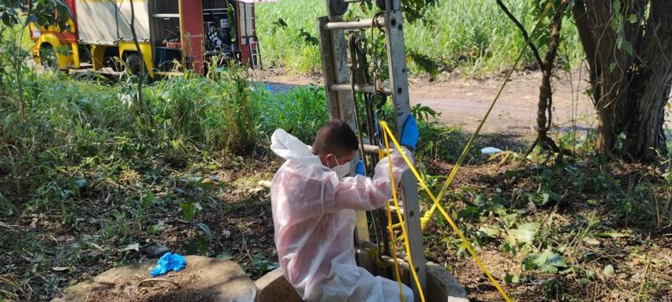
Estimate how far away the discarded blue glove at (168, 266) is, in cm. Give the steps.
Edge pixels: (149, 272), (186, 262)
Physical span ≈ 18.0 cm
Span in pixels = sqrt((186 - 149)^2 + (272 - 262)^2) = 38 px
Focal length ≈ 670 px
Depth = focal length * physical span / span in pixels = 670 * 18.0 / 38 = 317.4 cm
